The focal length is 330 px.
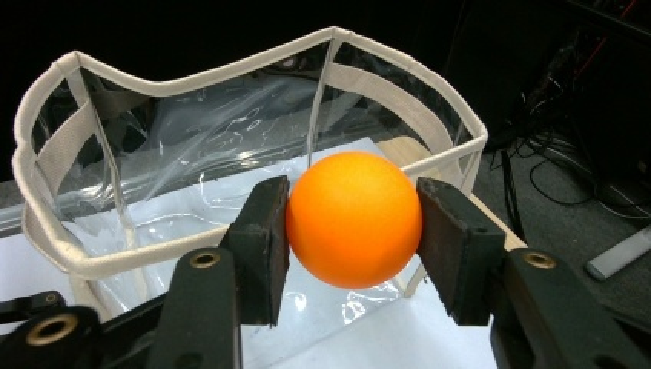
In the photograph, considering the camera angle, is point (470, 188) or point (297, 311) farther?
point (297, 311)

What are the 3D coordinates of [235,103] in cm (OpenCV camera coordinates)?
(-7.9, -7.1, 29.7)

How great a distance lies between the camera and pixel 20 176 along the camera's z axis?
14.6 centimetres

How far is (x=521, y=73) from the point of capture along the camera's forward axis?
1326 mm

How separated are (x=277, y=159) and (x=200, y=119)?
0.17 meters

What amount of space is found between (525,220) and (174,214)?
1353 millimetres

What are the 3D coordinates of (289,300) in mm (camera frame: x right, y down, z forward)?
(-36, 119, 342)

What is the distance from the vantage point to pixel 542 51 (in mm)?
1258

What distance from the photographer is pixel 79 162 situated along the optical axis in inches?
9.72

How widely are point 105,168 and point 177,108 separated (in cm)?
9.6

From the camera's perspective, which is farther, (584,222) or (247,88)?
(584,222)

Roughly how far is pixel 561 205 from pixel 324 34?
1.50 meters

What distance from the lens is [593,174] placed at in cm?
150.6

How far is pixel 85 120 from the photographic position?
247mm

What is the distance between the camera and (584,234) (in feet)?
4.27

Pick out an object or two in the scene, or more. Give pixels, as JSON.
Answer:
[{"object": "ball", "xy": [355, 220]}]

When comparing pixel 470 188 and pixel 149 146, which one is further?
pixel 149 146

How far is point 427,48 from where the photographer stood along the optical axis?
133.4 centimetres
